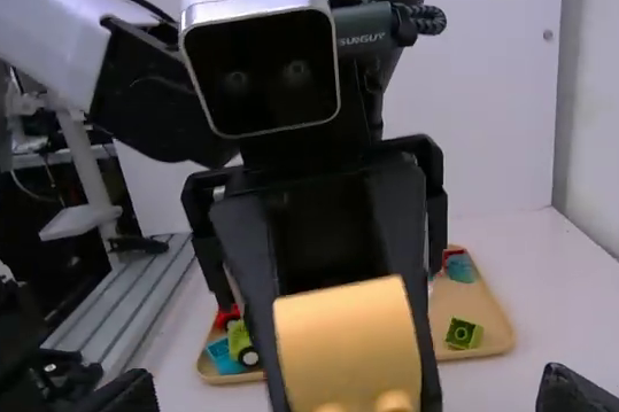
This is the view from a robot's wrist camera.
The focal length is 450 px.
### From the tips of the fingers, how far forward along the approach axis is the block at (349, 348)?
1.2 centimetres.

